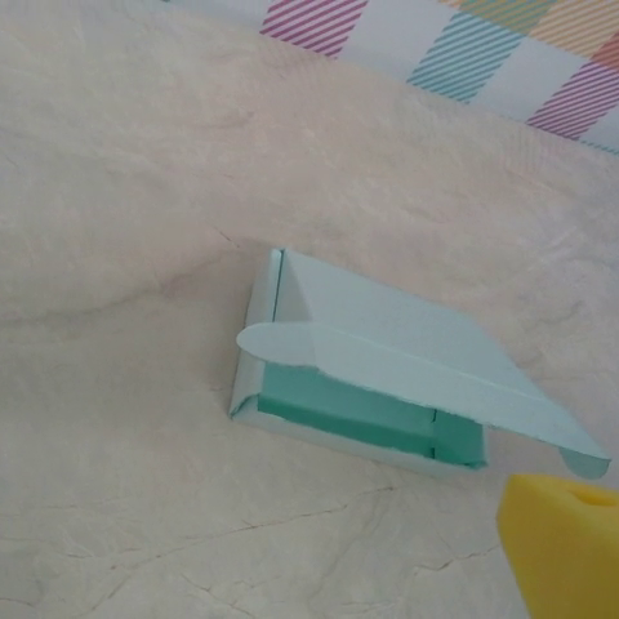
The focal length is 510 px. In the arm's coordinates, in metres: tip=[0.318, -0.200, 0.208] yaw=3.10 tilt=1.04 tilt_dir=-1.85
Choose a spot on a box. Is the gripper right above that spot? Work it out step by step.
Box: pixel (377, 350)
Where the gripper would land: (101, 571)
Error right in the picture: about 0.099 m
Error up in the picture: about 0.086 m
Picture right, in the arm's axes = (cos(yaw), sin(yaw)) = (cos(3.10), sin(3.10)) = (-0.999, 0.042)
Picture up, in the arm's axes = (-sin(yaw), cos(yaw)) = (-0.042, -0.999)
Move = error right * picture right + error up * picture up = 0.099 * (-0.999, 0.042) + 0.086 * (-0.042, -0.999) = (-0.103, -0.082) m
New position = tip + move = (0.318, -0.200) + (-0.103, -0.082) = (0.215, -0.282) m
Distance to move = sqrt((-0.103)^2 + (-0.082)^2) = 0.132 m
Lined up (within 0.02 m)? 0.132 >= 0.02, so no
